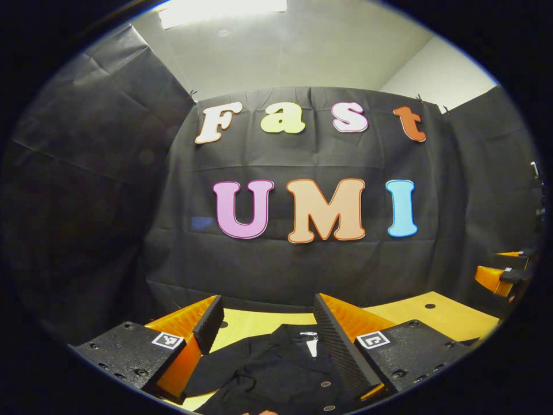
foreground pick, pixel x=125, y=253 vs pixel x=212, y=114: Pixel x=125, y=253.
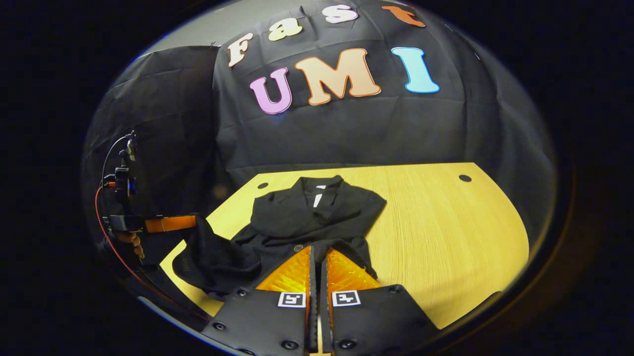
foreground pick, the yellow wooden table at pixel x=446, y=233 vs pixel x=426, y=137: The yellow wooden table at pixel x=446, y=233.
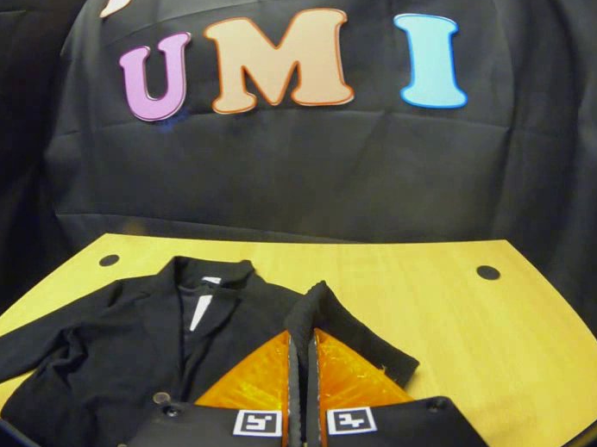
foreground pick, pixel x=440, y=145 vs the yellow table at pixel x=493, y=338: The yellow table at pixel x=493, y=338.
